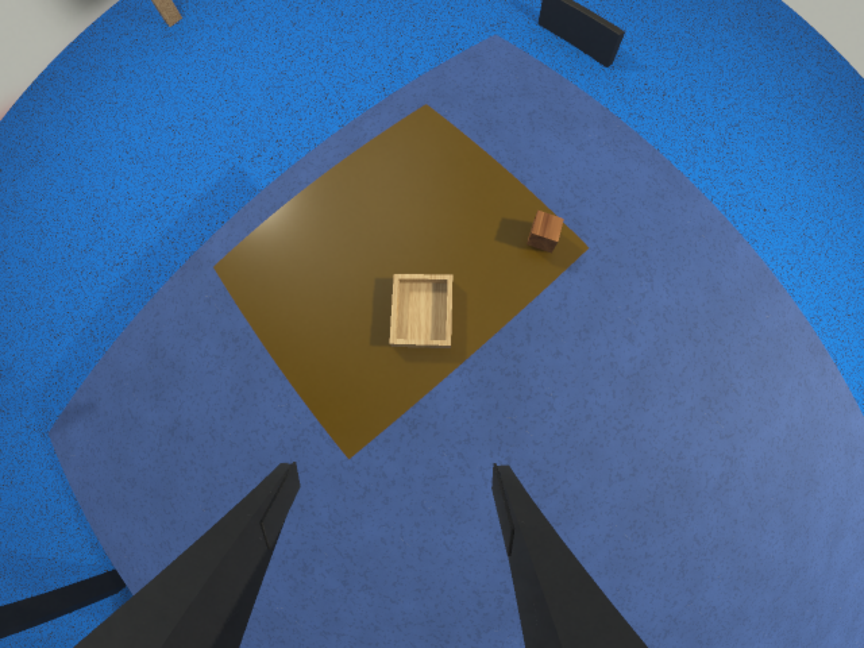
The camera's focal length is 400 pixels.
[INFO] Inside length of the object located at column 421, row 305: 6.3 centimeters
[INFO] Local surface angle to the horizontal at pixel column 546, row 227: 0 degrees
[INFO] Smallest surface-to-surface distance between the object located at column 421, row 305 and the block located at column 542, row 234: 9.3 centimeters
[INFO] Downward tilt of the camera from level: 77 degrees
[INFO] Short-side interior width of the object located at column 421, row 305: 5.0 centimeters
